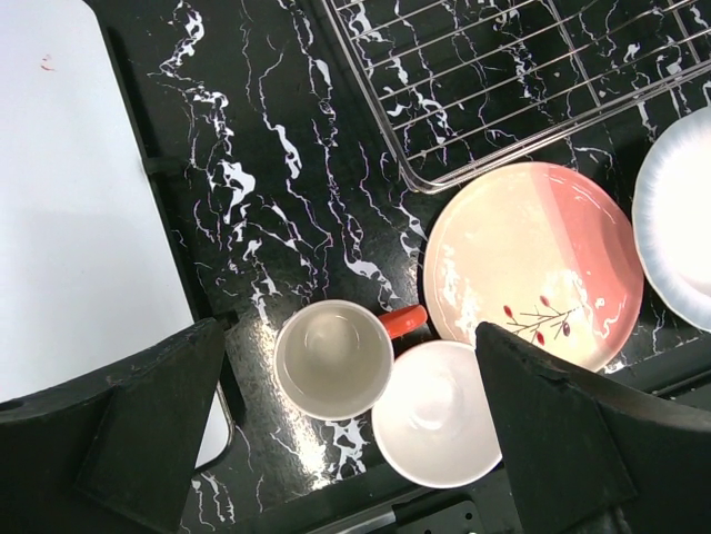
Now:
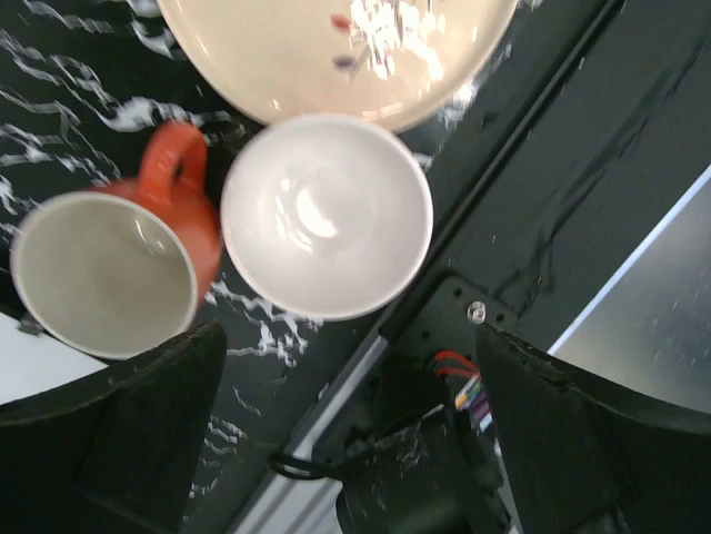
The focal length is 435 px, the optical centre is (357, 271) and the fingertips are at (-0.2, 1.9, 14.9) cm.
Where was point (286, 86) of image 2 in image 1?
[462, 324]
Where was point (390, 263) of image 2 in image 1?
[449, 465]
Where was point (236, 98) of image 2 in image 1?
[433, 313]
